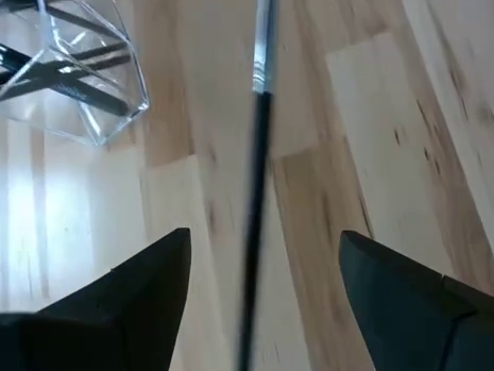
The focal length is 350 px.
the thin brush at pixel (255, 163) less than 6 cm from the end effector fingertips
no
